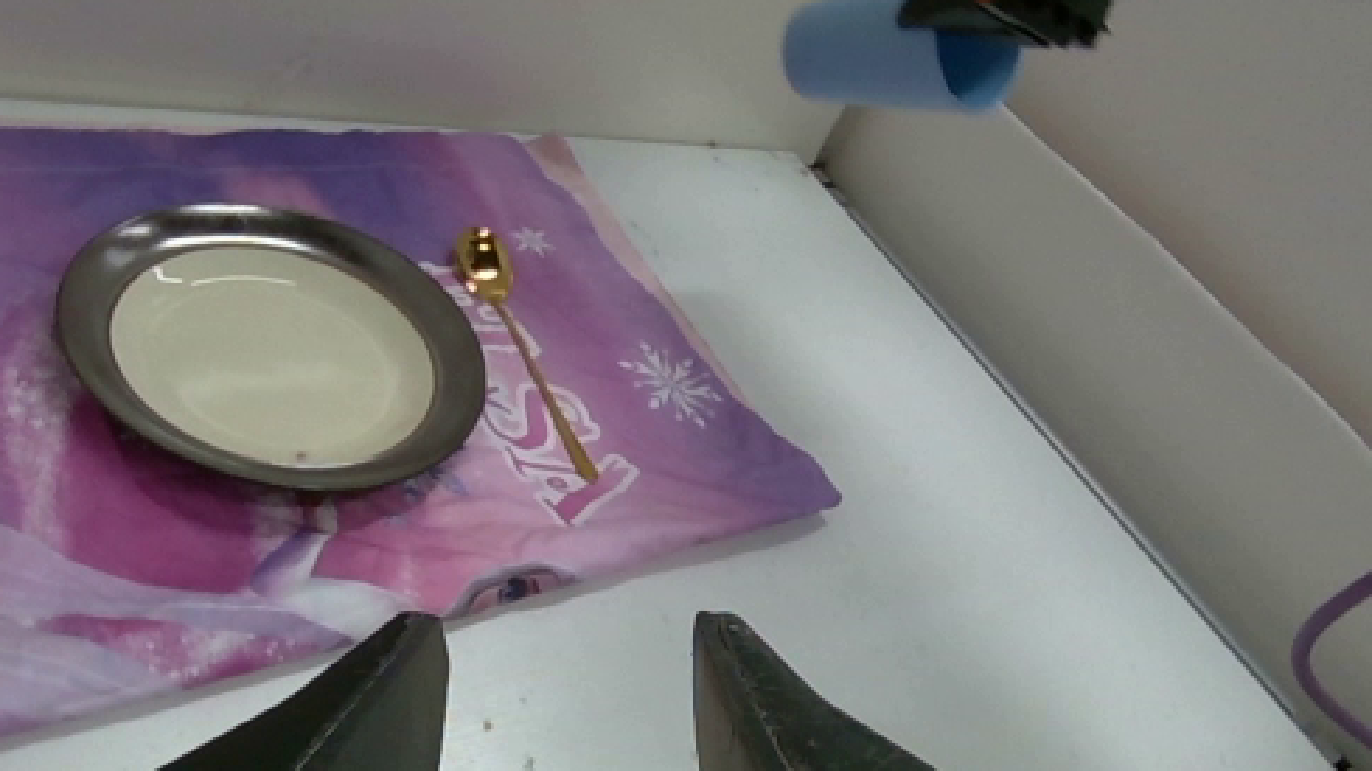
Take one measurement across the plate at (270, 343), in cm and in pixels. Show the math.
True size: about 21.8 cm
Opposite edges: (60, 298), (482, 392)
Size in pixels = sqrt((482 - 60)^2 + (392 - 298)^2) = 432 px
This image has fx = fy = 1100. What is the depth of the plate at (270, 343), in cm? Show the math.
Depth = focal length * true size / size in pixels = 1100 * 21.8 / 432 = 55.5 cm
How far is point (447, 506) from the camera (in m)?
0.577
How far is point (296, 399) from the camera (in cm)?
58.3
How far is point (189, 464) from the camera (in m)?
0.533
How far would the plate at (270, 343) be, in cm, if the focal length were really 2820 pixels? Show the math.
Depth = focal length * true size / size in pixels = 2820 * 21.8 / 432 = 142.3 cm
